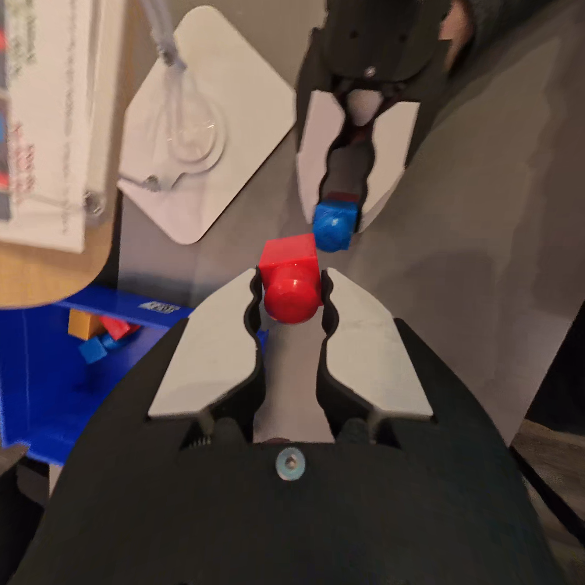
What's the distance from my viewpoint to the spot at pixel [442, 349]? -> 309 millimetres
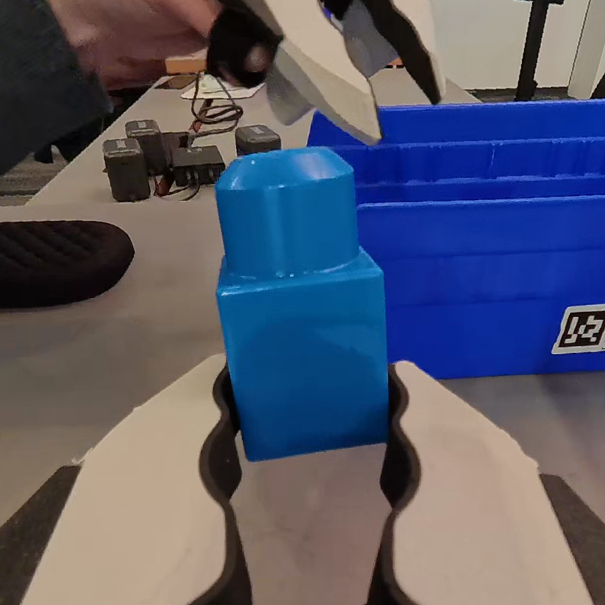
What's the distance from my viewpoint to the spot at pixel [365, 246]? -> 252 millimetres
